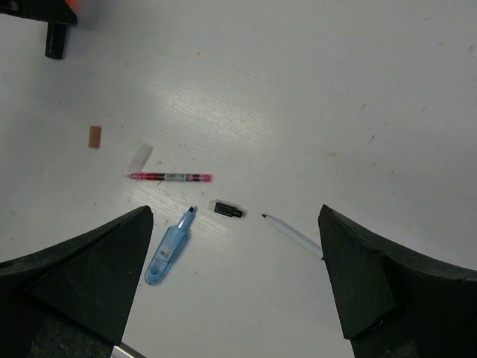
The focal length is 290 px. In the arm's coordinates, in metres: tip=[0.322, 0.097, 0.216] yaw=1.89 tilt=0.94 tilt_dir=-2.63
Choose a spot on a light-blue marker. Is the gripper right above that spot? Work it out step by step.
Light-blue marker: at (174, 240)
Spot straight below the gripper: (284, 200)
Offset right in the picture ≈ -0.136 m
Offset up in the picture ≈ -0.051 m
Picture right, in the arm's axes = (cos(yaw), sin(yaw)) = (cos(1.89), sin(1.89)) = (-0.314, 0.949)
Picture up, in the arm's axes = (-sin(yaw), cos(yaw)) = (-0.949, -0.314)
Move = offset right · picture right + offset up · picture up = -0.136 · (-0.314, 0.949) + (-0.051) · (-0.949, -0.314) = (0.091, -0.113) m
New position = tip + move = (0.322, 0.097) + (0.091, -0.113) = (0.413, -0.016) m
Distance to move = √(0.091² + (-0.113)²) = 0.145 m
Lined up (within 0.02 m)? 0.145 ≥ 0.02, so no
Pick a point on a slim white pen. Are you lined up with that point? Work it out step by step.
Slim white pen: at (294, 234)
Spot straight below the gripper: (284, 200)
Offset right in the picture ≈ 0.011 m
Offset up in the picture ≈ -0.039 m
Picture right, in the arm's axes = (cos(yaw), sin(yaw)) = (cos(1.89), sin(1.89)) = (-0.314, 0.949)
Picture up, in the arm's axes = (-sin(yaw), cos(yaw)) = (-0.949, -0.314)
Move = offset right · picture right + offset up · picture up = 0.011 · (-0.314, 0.949) + (-0.039) · (-0.949, -0.314) = (0.034, 0.023) m
New position = tip + move = (0.322, 0.097) + (0.034, 0.023) = (0.356, 0.120) m
Distance to move = √(0.034² + 0.023²) = 0.041 m
Lined up (within 0.02 m)? 0.041 ≥ 0.02, so no
